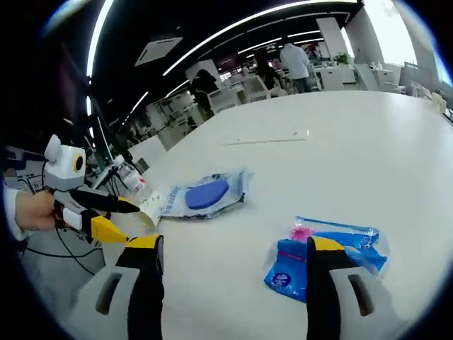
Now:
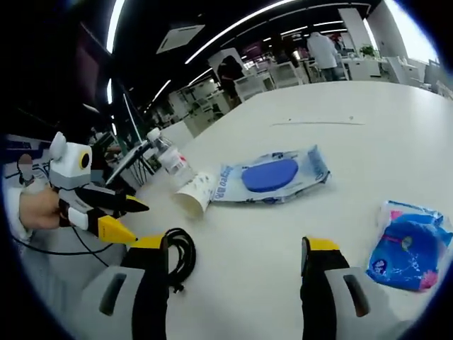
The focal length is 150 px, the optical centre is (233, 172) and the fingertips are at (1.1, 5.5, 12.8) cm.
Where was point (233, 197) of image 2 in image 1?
[176, 214]
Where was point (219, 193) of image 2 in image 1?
[167, 209]
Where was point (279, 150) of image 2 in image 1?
[218, 171]
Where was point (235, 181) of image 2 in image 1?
[180, 200]
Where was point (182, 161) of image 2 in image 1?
[141, 182]
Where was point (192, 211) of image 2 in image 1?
[149, 224]
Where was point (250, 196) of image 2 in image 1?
[187, 213]
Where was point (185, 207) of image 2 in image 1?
[144, 220]
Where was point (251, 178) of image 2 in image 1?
[191, 197]
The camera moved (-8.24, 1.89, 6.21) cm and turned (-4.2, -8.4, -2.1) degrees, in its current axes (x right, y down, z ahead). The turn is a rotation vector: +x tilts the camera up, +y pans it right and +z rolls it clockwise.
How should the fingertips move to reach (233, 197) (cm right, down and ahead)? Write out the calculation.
Same point in image 1: (176, 214)
Lens distortion: too large to triangulate
Estimated depth ≈ 26.2 cm
Right of the camera ≈ 0.1 cm
Down from the camera ≈ 4.5 cm
Offset = (right, down, depth) - fingertips = (0.1, 4.5, 26.2) - (1.1, 5.5, 12.8) = (-1.0, -1.0, 13.4) cm
Between the fingers? no
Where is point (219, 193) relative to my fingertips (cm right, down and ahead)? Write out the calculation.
Same point in image 1: (167, 209)
Lens distortion: too large to triangulate
Estimated depth ≈ 28.3 cm
Right of the camera ≈ -2.8 cm
Down from the camera ≈ 3.9 cm
Offset = (right, down, depth) - fingertips = (-2.8, 3.9, 28.3) - (1.1, 5.5, 12.8) = (-3.9, -1.6, 15.5) cm
Between the fingers? no
